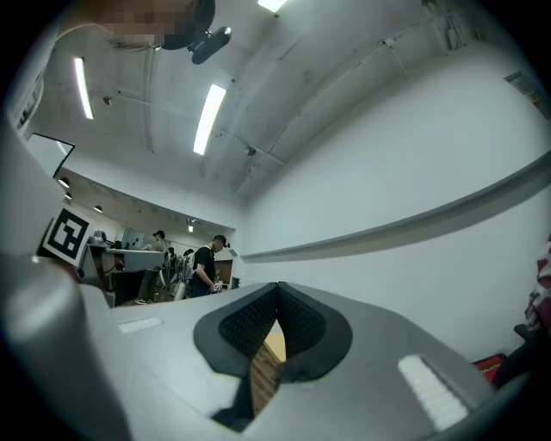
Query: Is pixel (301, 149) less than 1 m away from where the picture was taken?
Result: No.
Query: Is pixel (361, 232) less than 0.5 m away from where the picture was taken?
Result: No.
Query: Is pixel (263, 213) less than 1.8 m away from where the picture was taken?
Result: No.
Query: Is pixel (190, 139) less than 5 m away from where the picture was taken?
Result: Yes.
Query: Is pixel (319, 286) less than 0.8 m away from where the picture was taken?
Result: No.
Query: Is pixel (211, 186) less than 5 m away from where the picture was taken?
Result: Yes.
